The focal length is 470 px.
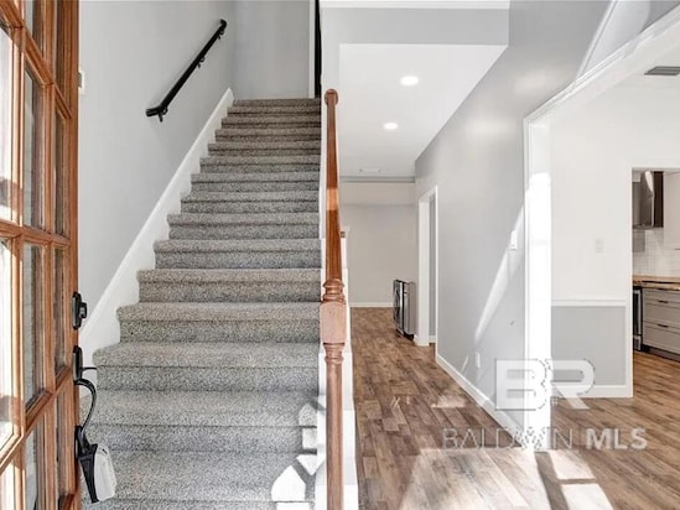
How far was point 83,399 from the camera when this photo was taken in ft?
6.32

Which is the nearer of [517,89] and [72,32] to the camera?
[72,32]

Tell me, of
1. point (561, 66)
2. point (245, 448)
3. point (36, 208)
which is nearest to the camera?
point (36, 208)

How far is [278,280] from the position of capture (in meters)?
2.60

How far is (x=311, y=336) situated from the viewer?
233 centimetres

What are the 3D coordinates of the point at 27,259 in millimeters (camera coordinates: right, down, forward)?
(-536, 7, 789)

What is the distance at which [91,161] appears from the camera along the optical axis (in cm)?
205

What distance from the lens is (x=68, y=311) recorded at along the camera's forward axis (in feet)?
3.17

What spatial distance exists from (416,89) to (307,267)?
211 cm

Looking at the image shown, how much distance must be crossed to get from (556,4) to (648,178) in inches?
173

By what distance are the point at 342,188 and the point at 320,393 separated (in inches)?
301

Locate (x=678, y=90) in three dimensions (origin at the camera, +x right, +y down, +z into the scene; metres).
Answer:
(2.85, -1.38, 4.02)

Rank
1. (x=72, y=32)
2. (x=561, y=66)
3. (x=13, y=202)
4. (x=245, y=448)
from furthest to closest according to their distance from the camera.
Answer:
(x=561, y=66) > (x=245, y=448) > (x=72, y=32) > (x=13, y=202)

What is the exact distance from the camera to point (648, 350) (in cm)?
599

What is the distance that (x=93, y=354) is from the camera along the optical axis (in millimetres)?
2079

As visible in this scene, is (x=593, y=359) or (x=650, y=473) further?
(x=593, y=359)

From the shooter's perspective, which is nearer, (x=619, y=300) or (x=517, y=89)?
(x=517, y=89)

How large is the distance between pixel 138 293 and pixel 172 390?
2.36 ft

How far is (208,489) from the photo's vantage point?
164cm

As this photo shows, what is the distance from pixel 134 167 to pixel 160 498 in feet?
5.59

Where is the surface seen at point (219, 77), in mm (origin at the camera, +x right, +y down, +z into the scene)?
(-1222, -1805, 4716)

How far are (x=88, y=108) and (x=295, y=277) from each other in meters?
1.29

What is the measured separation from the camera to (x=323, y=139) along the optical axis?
3082 millimetres
